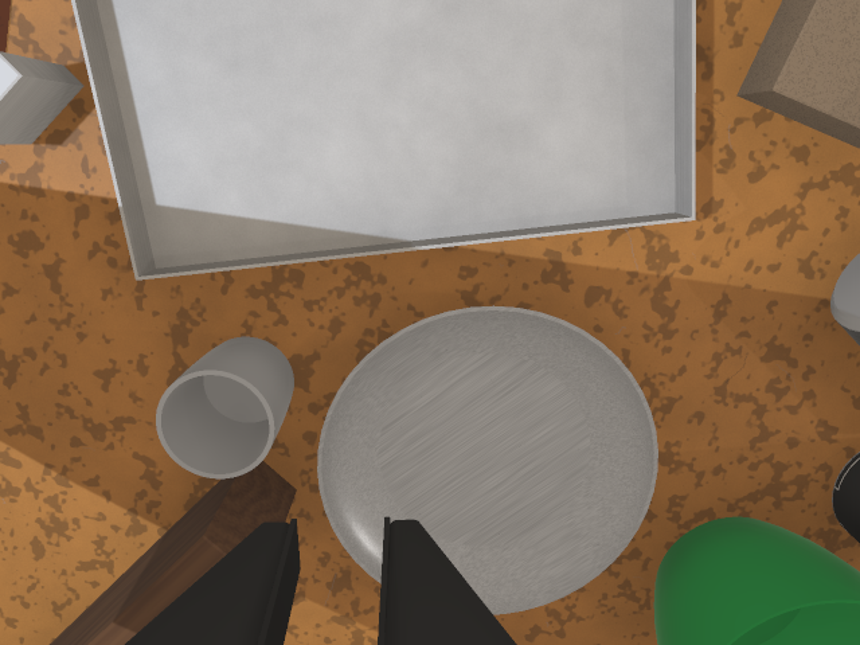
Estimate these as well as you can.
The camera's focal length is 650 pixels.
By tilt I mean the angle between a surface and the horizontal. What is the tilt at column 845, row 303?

~90 degrees

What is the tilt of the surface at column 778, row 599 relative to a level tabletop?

~89 degrees

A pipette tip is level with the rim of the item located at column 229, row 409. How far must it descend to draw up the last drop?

~5.4cm

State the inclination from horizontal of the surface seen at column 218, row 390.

~0 degrees

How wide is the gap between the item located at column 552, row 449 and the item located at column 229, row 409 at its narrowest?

~2.0cm

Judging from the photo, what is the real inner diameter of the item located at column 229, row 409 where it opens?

~4.9cm

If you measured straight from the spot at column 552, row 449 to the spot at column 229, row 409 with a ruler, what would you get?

~17.8cm

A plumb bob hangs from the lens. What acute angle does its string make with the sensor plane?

~75 degrees

